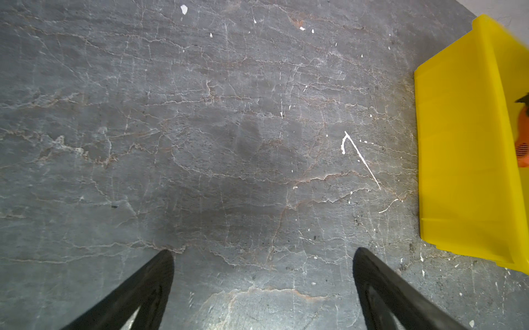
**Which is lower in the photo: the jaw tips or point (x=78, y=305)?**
point (x=78, y=305)

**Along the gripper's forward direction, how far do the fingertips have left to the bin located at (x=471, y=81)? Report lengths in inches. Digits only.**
5.5

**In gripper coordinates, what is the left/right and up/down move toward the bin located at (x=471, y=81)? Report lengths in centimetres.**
right: 21.7, up: 6.9

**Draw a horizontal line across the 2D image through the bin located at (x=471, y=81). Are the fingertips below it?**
yes

